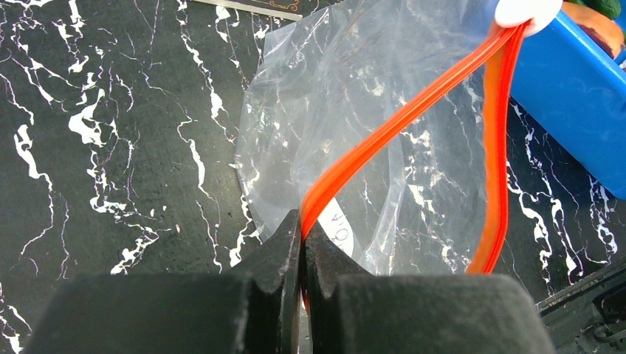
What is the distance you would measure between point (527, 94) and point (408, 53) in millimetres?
160

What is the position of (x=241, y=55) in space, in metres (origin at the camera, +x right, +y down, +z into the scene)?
(-0.072, -0.138, 0.351)

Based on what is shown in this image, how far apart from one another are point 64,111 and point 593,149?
598 mm

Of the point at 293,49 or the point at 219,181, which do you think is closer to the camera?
the point at 219,181

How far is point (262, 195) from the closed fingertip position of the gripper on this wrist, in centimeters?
19.0

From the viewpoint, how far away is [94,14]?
32.2cm

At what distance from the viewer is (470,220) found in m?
0.39

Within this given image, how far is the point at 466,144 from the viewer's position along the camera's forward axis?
40.2 centimetres

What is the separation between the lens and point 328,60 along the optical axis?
37.6cm

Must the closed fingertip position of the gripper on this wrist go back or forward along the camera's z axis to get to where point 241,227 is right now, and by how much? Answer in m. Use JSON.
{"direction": "forward", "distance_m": 0.175}

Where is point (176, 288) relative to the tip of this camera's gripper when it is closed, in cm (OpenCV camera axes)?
(-1.2, -0.7, -11.5)

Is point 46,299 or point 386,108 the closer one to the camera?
point 46,299

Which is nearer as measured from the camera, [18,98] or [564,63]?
[18,98]

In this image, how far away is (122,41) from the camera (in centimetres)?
32.4

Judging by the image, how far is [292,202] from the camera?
340 millimetres

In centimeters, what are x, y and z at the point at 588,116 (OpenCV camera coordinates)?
(32.1, -7.3, 36.0)

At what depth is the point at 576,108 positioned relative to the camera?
0.36 meters

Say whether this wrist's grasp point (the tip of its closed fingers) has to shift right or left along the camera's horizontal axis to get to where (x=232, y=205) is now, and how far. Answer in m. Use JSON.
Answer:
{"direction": "left", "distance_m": 0.074}

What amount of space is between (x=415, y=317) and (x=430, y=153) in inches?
15.14

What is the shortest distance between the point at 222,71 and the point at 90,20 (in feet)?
0.46

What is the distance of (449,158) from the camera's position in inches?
15.47

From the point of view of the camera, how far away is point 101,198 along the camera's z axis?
299mm

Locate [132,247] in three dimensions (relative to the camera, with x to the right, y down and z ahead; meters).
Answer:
(-0.165, 0.064, 0.299)

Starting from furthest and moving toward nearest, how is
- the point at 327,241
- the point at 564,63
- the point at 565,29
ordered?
the point at 564,63, the point at 565,29, the point at 327,241

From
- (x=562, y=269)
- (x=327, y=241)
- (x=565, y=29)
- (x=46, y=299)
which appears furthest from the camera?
(x=562, y=269)

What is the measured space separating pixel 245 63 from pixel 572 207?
1.524ft

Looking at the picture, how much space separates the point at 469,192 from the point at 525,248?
0.10 metres
